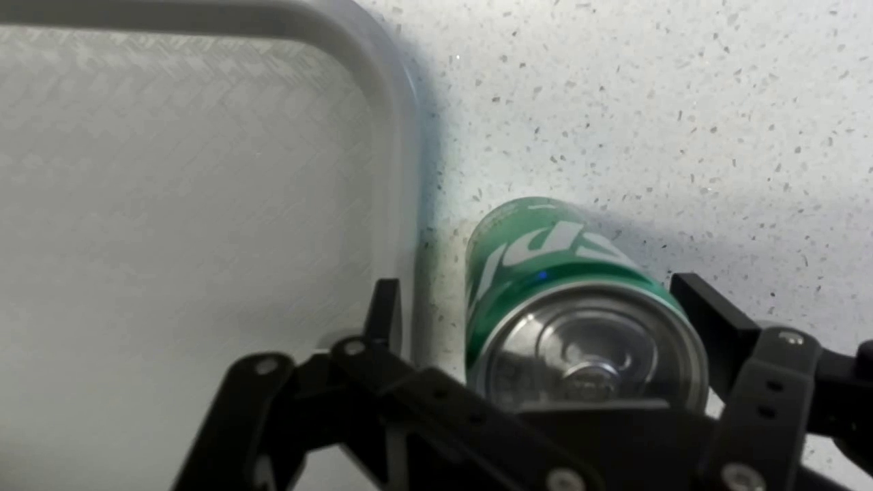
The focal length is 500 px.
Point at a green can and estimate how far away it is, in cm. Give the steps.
Location: (583, 338)
Endpoints: (467, 303), (677, 303)
Size in pixels = 677 - 467 = 210 px
Actual size ~ 5.2 cm
Distance = focal length * actual size / size in pixels = 500 * 5.2 / 210 = 12.4 cm
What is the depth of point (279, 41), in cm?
19.6
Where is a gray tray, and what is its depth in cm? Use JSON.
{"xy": [210, 155], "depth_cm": 20.9}
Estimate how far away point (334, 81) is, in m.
0.199
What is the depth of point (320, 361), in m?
0.115
